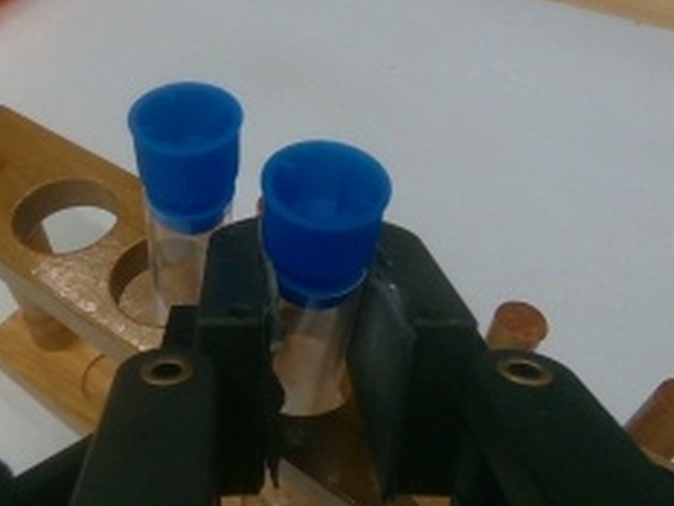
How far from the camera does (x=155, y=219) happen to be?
8.1cm

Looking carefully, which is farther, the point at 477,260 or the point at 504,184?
the point at 504,184

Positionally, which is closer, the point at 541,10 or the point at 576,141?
the point at 576,141

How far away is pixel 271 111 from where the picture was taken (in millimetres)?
294

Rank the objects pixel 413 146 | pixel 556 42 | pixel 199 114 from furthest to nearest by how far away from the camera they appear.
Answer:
pixel 556 42
pixel 413 146
pixel 199 114

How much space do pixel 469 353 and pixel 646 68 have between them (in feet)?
1.014

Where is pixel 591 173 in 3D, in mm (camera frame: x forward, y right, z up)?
(279, 104, 33)

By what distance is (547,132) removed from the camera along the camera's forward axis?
11.66 inches

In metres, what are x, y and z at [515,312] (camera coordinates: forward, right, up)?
(0.135, 0.036, -0.012)

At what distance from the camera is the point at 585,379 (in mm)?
213

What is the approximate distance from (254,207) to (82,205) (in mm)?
116

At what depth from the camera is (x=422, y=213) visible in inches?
10.11

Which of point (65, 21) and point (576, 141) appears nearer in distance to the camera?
point (576, 141)

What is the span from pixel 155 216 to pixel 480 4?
0.336m

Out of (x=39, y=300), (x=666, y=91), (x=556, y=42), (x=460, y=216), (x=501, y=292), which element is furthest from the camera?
(x=556, y=42)

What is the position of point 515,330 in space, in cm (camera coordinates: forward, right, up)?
(13.2, 3.5, -1.5)

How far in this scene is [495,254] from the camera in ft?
0.804

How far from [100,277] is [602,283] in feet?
0.608

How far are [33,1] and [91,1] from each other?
3.5 centimetres

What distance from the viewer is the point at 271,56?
0.324 metres

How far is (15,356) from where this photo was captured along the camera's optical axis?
0.183 meters

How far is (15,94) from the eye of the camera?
29.1cm

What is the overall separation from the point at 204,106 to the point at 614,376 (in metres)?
0.182
